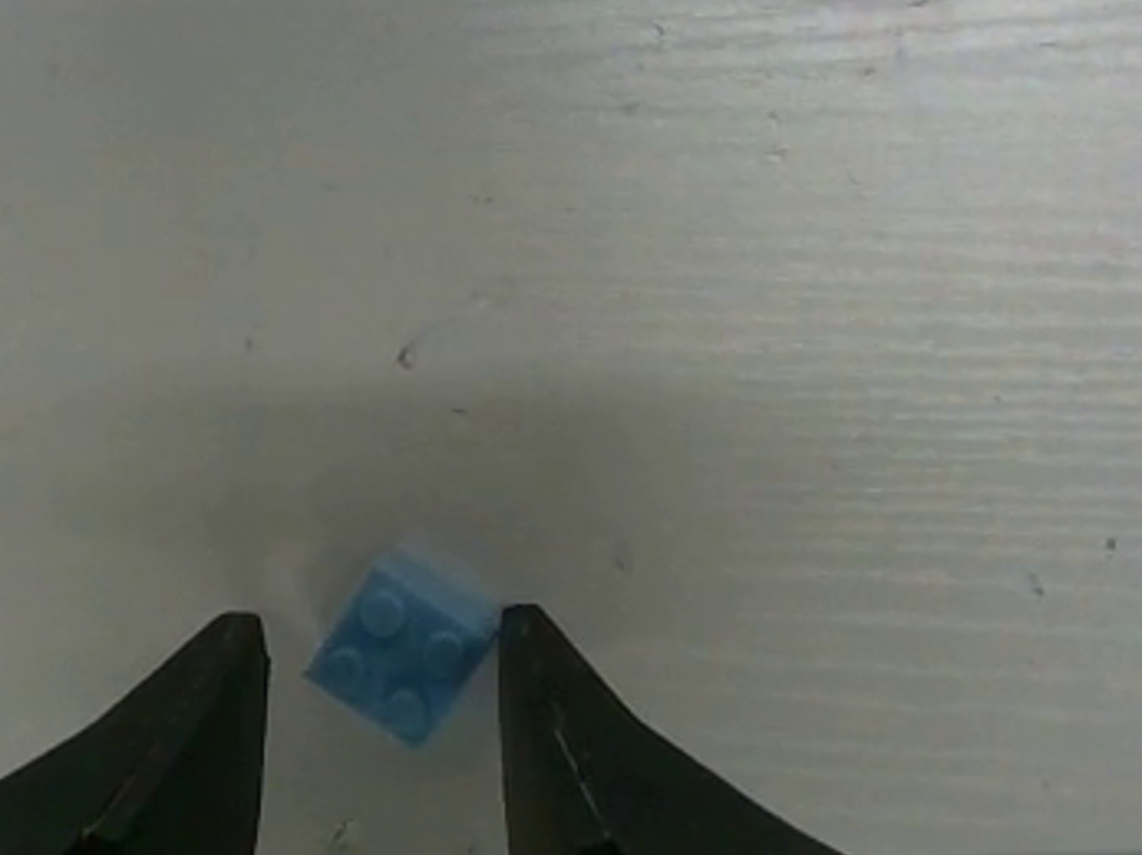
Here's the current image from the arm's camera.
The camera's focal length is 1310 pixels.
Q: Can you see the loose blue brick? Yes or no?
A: Yes.
